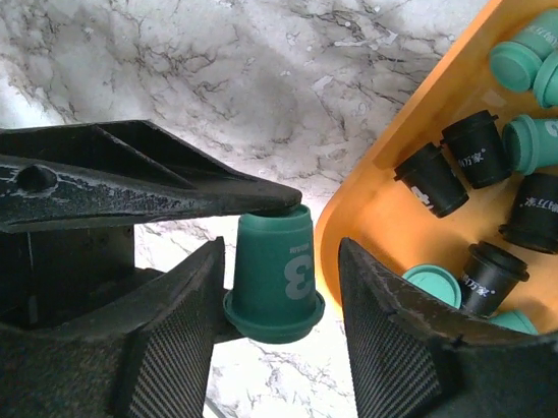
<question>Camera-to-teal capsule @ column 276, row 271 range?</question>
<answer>~130 mm</answer>
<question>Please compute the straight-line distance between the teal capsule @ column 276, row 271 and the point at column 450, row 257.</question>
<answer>~181 mm</answer>
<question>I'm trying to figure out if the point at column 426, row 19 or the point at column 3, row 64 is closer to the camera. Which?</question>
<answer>the point at column 426, row 19</answer>
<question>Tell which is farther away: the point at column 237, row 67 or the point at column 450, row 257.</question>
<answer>the point at column 237, row 67</answer>
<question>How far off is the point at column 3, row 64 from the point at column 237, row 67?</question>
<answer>~299 mm</answer>
